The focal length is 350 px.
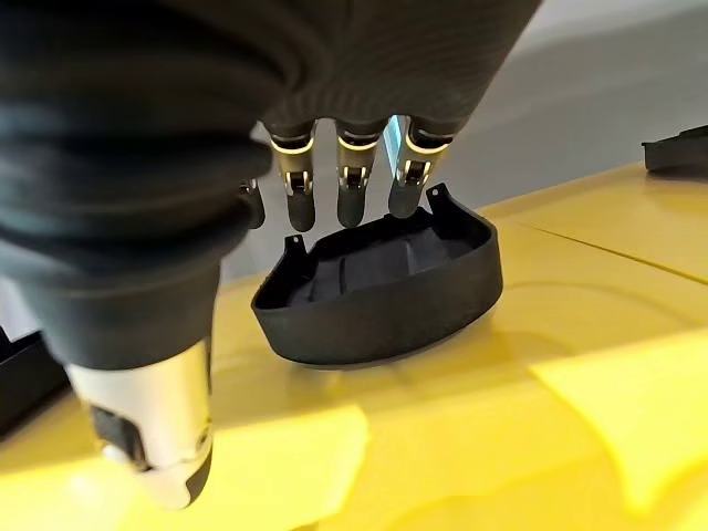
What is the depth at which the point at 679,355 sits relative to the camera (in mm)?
126

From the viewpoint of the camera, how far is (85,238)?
0.048 m

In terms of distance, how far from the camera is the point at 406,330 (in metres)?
0.175

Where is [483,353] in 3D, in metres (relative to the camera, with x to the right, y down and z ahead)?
(0.069, 0.033, 0.165)

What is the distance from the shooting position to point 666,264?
0.607 ft

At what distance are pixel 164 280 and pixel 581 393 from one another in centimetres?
14.1

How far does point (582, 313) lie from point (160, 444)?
0.182 metres

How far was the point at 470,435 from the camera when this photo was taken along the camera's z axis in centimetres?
12.6

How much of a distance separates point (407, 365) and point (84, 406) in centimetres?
26.3

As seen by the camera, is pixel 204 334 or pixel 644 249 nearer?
pixel 204 334

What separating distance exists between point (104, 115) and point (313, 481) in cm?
13.3

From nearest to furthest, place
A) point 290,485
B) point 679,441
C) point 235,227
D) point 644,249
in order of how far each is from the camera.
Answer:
point 235,227 → point 679,441 → point 290,485 → point 644,249

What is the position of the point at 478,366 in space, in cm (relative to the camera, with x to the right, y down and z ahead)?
(6.4, 3.8, 15.8)

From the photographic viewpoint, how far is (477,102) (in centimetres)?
9.2

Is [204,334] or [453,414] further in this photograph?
[453,414]

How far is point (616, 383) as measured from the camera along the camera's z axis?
0.124 m

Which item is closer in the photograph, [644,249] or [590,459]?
[590,459]

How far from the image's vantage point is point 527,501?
0.099 m

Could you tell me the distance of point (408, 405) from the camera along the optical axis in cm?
15.1

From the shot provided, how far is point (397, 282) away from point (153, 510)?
0.146m

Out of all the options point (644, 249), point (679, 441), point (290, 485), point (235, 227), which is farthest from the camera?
point (644, 249)

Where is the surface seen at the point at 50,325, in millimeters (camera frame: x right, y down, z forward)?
(-46, 7, 56)

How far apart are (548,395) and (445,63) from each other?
0.389 ft
